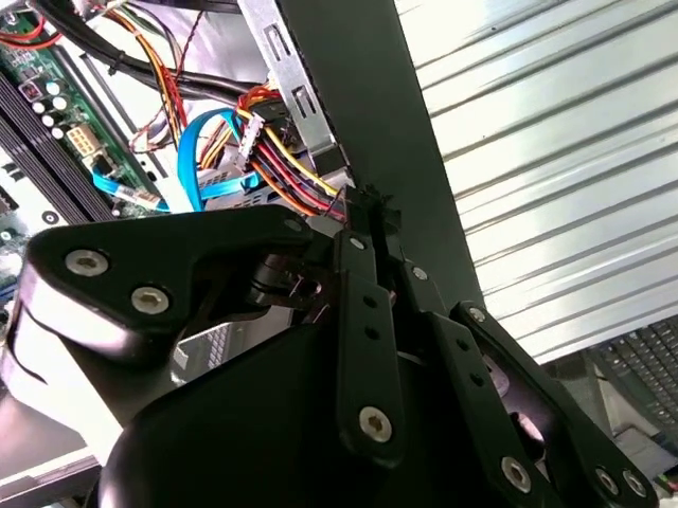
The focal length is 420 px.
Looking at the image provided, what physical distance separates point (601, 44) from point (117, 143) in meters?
0.37

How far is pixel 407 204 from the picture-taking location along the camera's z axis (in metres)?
0.18

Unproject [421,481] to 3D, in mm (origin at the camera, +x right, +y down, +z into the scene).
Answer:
(13, 37, 67)

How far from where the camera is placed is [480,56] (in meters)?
0.31

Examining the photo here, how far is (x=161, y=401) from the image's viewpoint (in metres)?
0.06

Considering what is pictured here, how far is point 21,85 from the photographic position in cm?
27.1

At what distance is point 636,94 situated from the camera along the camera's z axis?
0.34 m

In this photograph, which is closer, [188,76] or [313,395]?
[313,395]

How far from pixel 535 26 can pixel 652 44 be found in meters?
0.10

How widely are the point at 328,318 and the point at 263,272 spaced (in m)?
0.02

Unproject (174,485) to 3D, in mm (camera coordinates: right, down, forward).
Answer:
(-20, 29, 51)

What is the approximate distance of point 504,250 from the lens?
404mm

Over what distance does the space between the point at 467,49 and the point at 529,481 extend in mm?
311

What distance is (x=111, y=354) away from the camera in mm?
67

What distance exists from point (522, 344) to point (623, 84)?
0.896ft

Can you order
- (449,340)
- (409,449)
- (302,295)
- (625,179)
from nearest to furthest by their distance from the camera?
(409,449), (449,340), (302,295), (625,179)

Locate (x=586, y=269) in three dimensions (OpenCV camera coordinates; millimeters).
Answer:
(253, 18, 423)

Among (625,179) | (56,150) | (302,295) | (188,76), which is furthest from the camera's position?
(625,179)

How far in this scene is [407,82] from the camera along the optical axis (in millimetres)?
153

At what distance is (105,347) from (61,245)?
0.77 inches

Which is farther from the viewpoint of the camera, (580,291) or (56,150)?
(580,291)

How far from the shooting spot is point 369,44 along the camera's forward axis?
14.6cm

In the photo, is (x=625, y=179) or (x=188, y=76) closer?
(x=188, y=76)
